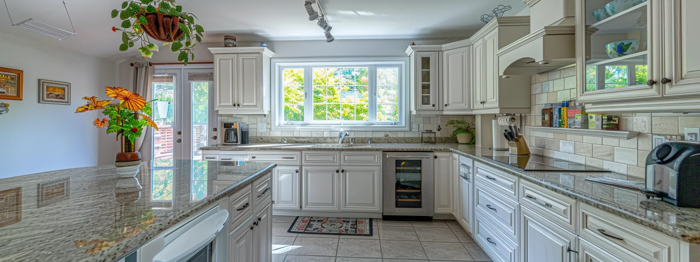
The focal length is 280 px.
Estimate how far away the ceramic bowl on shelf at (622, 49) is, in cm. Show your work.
Edge pixels: (606, 51), (639, 44)
True span ≈ 16.9 cm
Apparent span = sqrt((639 - 606)^2 + (51 - 44)^2) = 34 px
Distance from the camera = focal length * true span / apparent span = 280 * 16.9 / 34 = 139.2 cm
